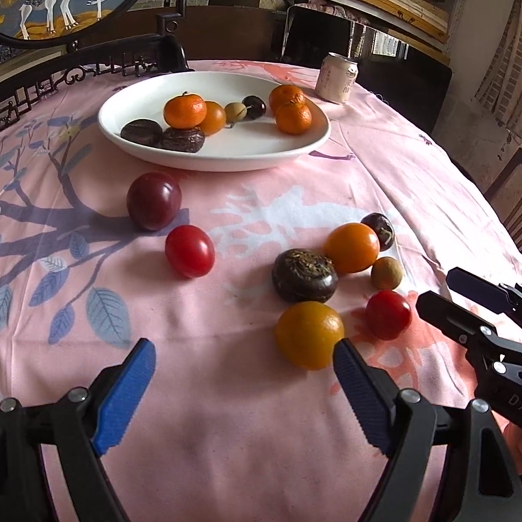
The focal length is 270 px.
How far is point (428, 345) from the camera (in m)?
0.158
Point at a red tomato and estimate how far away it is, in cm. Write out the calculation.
Location: (189, 250)
Opposite edges: (173, 228), (206, 274)
Size in pixels = √((206 - 173)² + (274 - 228)²) = 57 px
Real size ≈ 3.3 cm
Distance from the camera = focal length · real size / size in pixels = 270 · 3.3 / 57 = 15.6 cm
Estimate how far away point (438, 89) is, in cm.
94.3
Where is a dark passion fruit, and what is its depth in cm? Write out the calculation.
Location: (305, 276)
Opposite edges: (271, 276), (337, 275)
Size in pixels = √((337 - 271)² + (276 - 275)²) = 66 px
Real size ≈ 4.1 cm
Distance from the camera = focal length · real size / size in pixels = 270 · 4.1 / 66 = 16.8 cm
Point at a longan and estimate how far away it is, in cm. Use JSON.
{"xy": [386, 273], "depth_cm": 16.6}
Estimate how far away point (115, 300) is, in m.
0.152
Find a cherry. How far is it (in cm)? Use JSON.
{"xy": [378, 224], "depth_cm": 18.4}
